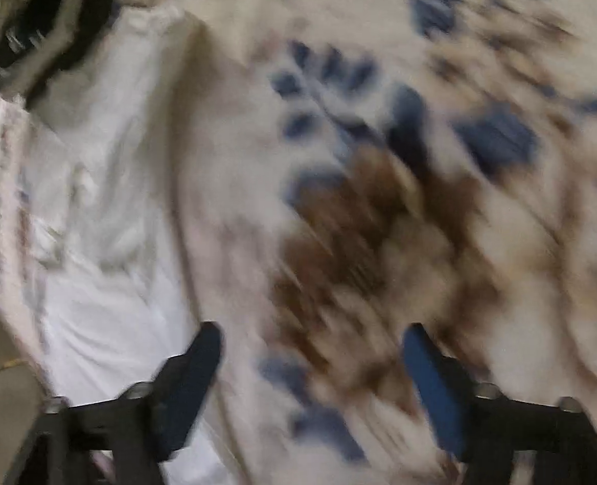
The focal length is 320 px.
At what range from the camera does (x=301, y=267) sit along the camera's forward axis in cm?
19.2

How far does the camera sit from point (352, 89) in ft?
0.547

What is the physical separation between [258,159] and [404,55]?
0.110 m

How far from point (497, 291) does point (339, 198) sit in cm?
10.3

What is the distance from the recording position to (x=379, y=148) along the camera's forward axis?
6.50 inches

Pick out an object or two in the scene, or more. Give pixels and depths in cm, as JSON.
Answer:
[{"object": "white strip", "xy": [110, 256], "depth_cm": 25.2}]

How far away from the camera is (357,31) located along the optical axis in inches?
6.31

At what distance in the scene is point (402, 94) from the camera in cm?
15.5

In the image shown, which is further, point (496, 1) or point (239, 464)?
point (239, 464)

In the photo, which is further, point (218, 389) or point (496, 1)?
point (218, 389)

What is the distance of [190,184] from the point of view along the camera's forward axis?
22.1cm

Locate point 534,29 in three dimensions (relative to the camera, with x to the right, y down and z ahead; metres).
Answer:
(0.135, -0.124, 0.114)

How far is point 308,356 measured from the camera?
7.66 inches

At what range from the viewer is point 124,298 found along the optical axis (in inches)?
9.81

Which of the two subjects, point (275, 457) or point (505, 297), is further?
point (275, 457)

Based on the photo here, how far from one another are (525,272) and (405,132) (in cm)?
10.0

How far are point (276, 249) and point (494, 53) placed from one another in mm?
178

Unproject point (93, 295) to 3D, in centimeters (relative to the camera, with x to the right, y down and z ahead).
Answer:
(-21.7, 5.6, 28.2)
